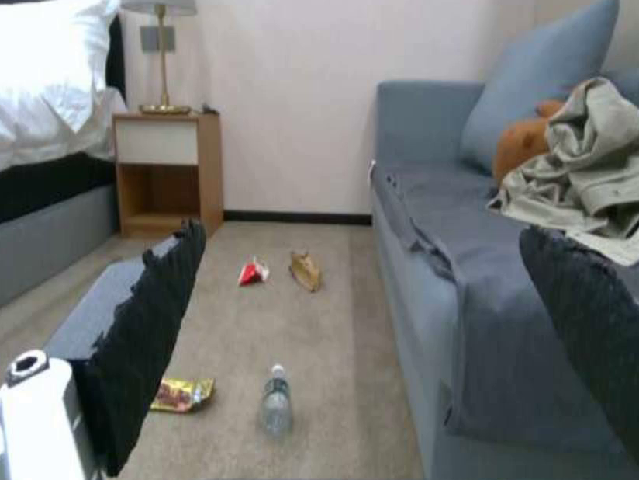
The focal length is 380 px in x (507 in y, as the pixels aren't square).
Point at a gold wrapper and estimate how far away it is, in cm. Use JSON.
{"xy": [178, 395], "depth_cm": 85.6}
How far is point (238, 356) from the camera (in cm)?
102.6
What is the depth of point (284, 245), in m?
1.78
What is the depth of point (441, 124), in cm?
183.0
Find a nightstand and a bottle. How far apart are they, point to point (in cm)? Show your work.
Nightstand: at (167, 154), depth ≈ 171.8 cm
Bottle: at (276, 415), depth ≈ 76.9 cm
Difference in the image plane ≈ 84.0 cm
Depth difference = 171.8 - 76.9 = 94.9 cm
Distance = √(difference in the image plane² + depth difference²) = √(84.0² + 94.9²) = 126.7 cm
